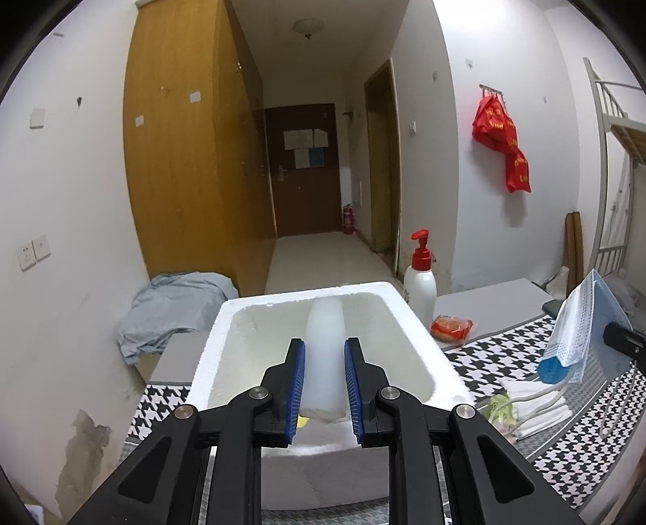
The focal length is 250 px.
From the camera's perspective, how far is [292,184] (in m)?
3.477

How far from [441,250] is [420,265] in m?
1.321

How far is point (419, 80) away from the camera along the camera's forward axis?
117.9 centimetres

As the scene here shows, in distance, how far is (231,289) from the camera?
128.0 cm

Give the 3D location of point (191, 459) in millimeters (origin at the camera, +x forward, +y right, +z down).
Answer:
(49, -38, 50)

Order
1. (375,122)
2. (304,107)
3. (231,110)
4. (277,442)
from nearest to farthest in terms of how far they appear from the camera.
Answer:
(277,442) < (231,110) < (375,122) < (304,107)

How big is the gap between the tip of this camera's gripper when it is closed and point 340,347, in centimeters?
0.9

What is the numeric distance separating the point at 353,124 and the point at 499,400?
3.441m

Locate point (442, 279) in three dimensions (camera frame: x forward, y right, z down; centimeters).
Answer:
(149.3, 76.7, -1.0)

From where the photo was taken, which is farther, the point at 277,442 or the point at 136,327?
the point at 136,327

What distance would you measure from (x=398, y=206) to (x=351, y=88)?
2002 mm

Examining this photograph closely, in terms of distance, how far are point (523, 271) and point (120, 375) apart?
2621mm

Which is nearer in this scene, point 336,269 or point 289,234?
point 336,269

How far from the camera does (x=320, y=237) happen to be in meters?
3.623

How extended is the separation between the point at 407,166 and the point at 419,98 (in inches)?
22.18

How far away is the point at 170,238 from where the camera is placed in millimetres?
1193

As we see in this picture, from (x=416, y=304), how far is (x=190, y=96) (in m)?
1.390

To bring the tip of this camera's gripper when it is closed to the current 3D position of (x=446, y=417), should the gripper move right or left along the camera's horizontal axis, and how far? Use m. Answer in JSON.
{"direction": "right", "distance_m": 0.041}

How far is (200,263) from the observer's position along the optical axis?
1.285 metres

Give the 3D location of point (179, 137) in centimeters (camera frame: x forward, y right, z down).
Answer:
(96.4, -75.2, -74.5)

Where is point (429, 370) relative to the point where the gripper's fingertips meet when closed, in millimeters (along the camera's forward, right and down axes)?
(14, 69, 24)

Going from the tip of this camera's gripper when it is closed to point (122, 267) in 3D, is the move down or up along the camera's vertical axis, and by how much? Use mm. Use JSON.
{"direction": "up", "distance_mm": 109}

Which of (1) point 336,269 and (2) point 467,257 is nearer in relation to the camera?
(2) point 467,257

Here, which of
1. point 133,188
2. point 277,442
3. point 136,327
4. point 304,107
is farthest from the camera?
point 304,107

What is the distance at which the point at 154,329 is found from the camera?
35.06 inches

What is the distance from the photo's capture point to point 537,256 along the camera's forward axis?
1403 mm

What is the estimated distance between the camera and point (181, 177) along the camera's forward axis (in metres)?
1.064
